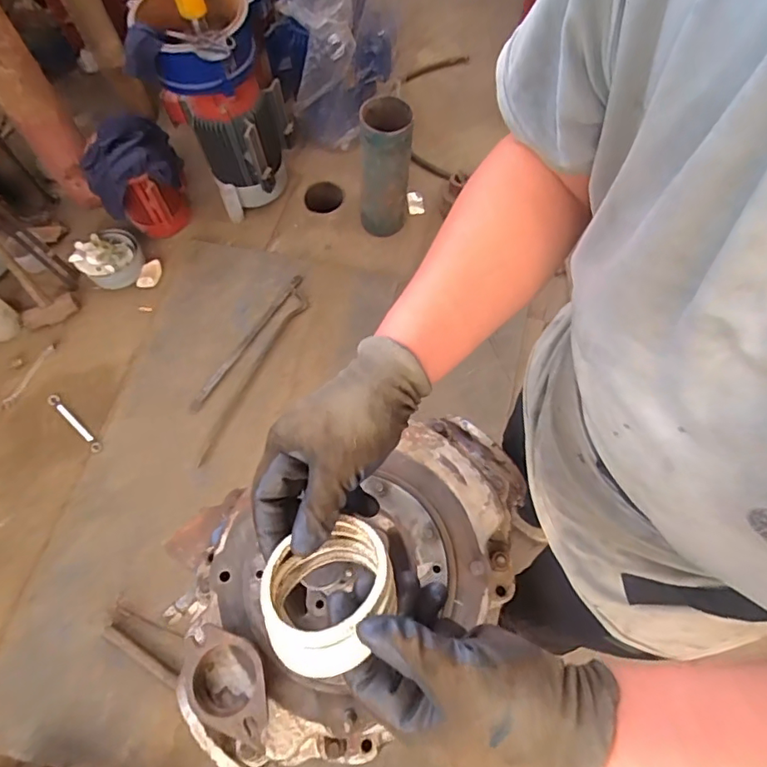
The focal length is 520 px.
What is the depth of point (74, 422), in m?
1.54
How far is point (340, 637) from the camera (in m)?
0.33
